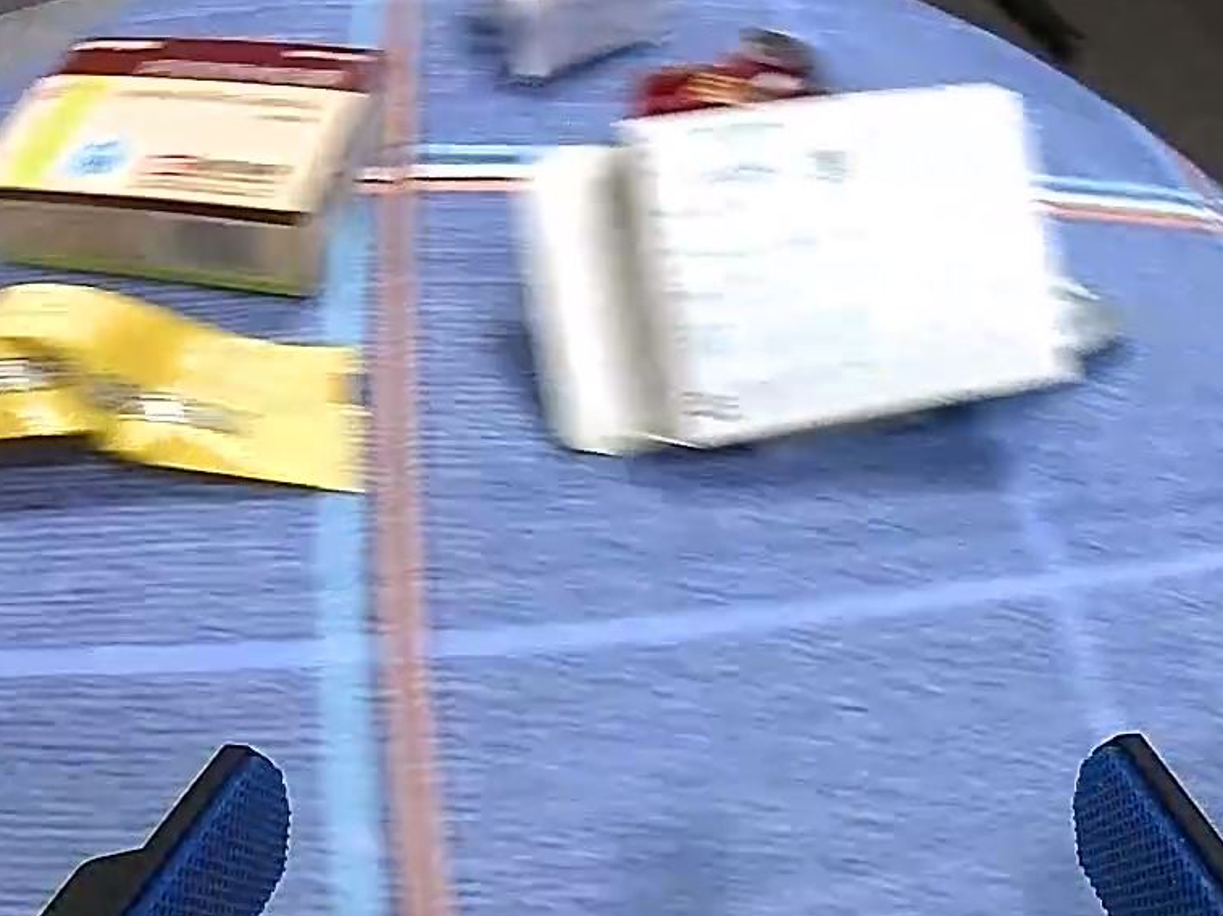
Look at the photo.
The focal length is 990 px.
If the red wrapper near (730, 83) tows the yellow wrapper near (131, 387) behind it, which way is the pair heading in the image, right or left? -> right
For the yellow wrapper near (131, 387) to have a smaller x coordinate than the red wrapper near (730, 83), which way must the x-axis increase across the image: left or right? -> right
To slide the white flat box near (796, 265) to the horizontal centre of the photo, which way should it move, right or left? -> left
